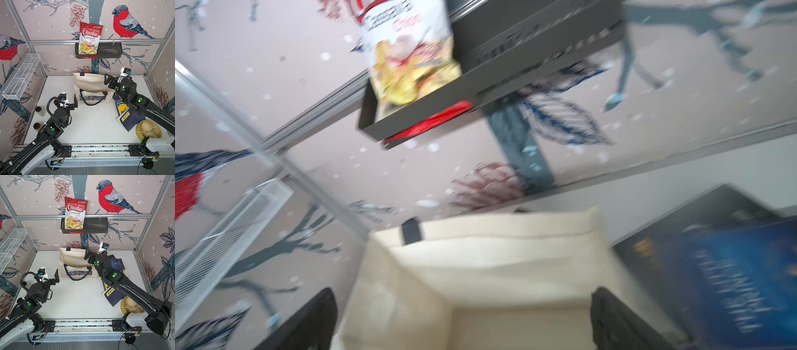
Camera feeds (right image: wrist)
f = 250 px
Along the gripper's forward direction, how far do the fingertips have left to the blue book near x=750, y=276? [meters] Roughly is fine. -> About 0.16 meters
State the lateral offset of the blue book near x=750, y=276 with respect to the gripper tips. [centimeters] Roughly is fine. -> 35 centimeters to the right
